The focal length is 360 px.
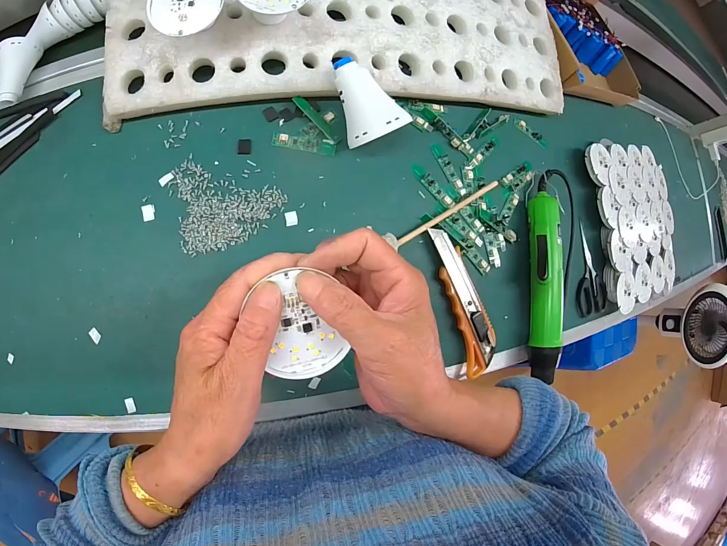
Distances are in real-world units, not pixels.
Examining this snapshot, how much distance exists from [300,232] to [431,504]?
25.9cm

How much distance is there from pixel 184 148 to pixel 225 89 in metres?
0.072

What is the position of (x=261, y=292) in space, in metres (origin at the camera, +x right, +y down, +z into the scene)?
(-0.055, 0.011, 0.191)

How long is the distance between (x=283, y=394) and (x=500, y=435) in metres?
0.201

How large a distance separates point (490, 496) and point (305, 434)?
15.5 cm

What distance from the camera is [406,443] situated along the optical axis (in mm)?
231

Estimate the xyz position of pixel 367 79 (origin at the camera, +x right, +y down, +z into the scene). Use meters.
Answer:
(0.010, -0.180, 0.303)

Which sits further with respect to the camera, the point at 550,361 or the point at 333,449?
the point at 550,361

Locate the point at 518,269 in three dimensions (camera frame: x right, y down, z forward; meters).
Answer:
(0.191, -0.004, 0.411)

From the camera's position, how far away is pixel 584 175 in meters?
0.471

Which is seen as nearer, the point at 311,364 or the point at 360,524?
the point at 360,524

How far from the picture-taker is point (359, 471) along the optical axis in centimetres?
21.4

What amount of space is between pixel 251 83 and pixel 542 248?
1.170 feet

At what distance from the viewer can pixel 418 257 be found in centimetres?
37.6

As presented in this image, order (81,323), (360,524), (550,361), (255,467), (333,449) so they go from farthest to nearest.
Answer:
1. (550,361)
2. (81,323)
3. (333,449)
4. (255,467)
5. (360,524)

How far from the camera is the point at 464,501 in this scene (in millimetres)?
182

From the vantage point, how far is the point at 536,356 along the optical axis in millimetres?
391

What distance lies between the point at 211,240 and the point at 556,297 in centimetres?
38.5

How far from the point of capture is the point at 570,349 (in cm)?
91.3

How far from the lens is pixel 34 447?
0.828 m

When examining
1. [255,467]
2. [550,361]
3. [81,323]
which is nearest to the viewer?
[255,467]

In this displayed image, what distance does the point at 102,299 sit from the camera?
0.281 meters

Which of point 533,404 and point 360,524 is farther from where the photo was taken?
point 533,404
